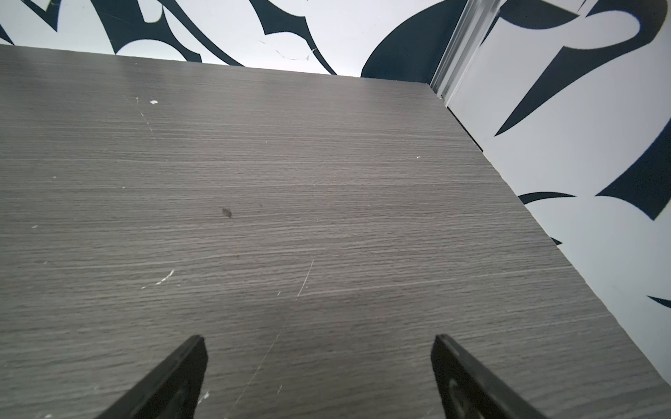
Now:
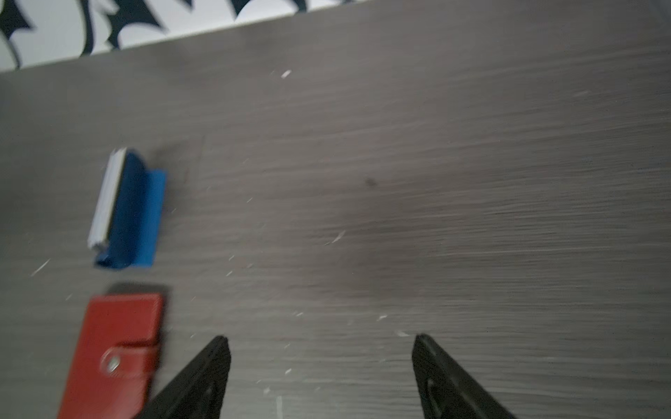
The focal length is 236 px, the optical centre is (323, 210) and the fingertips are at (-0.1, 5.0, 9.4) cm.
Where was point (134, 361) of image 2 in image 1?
out of view
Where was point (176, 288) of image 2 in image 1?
out of view
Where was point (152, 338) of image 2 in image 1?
out of view
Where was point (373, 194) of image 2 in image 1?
[228, 224]
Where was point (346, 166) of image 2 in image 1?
[200, 194]
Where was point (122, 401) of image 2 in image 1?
out of view
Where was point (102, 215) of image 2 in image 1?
out of view
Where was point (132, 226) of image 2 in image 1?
out of view
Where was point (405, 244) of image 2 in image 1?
[257, 284]
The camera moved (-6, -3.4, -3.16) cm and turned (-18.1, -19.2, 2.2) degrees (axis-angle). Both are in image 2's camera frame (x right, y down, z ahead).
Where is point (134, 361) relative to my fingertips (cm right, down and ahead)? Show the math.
Match in image 1: out of view, so can't triangulate
Depth ≈ 20.0 cm
Right of the camera ≈ -16.0 cm
Down from the camera ≈ 12.1 cm
From the fingertips = (right, down, depth) - fingertips = (-16.0, 12.1, 20.0) - (-0.1, 5.0, 9.4) = (-15.9, 7.1, 10.6) cm
Between the fingers? no
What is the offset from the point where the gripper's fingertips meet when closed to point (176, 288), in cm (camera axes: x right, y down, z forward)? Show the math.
Match in image 1: out of view, so can't triangulate
Depth ≈ 23.2 cm
Right of the camera ≈ -14.4 cm
Down from the camera ≈ 7.2 cm
From the fingertips = (right, down, depth) - fingertips = (-14.4, 7.2, 23.2) - (-0.1, 5.0, 9.4) = (-14.3, 2.2, 13.8) cm
Between the fingers? no
